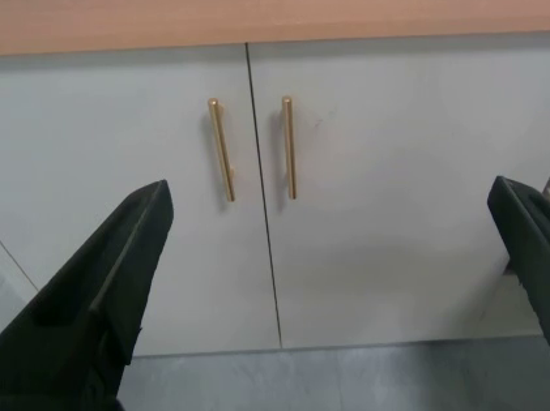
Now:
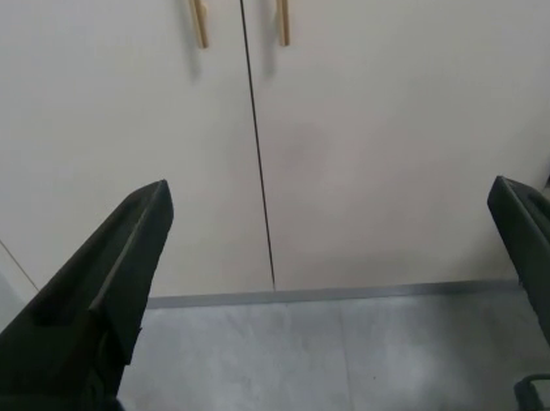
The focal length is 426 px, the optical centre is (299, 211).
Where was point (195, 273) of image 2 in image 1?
[215, 337]
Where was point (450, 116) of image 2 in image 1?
[422, 232]
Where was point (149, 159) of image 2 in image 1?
[184, 264]
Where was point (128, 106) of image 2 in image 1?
[170, 231]
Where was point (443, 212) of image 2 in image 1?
[420, 292]
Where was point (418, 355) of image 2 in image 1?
[403, 400]
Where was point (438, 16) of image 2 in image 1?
[409, 174]
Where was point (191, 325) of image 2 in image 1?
[209, 372]
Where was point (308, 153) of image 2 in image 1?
[310, 258]
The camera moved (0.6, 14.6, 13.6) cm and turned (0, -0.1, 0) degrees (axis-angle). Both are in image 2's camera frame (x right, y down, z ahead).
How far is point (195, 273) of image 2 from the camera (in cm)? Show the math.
Same point in image 1: (215, 337)
Lens distortion: small
Corrected for the turn = (215, 337) rotated by (0, 0.1, 0) degrees = (216, 337)
Parallax in y = 337 - 273 = 64 px
Pixels from centre = 337 - 211 = 126 px
Depth = (focal length * move down - pixels from centre * move ahead) / parallax = (426 * 14.6 - 126 * 13.6) / 64 = (6219.6 - 1713.6) / 64 = 4506 / 64 = 70.4 cm
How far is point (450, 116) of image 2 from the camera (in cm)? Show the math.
Same point in image 1: (422, 232)
Lens distortion: small
Corrected for the turn = (422, 232) rotated by (0, 0.1, 0) degrees = (423, 232)
Parallax in y = 232 - 116 = 116 px
Pixels from centre = 232 - 211 = 21 px
Depth = (focal length * move down - pixels from centre * move ahead) / parallax = (426 * 14.6 - 21 * 13.6) / 116 = (6219.6 - 285.6) / 116 = 5934 / 116 = 51.2 cm
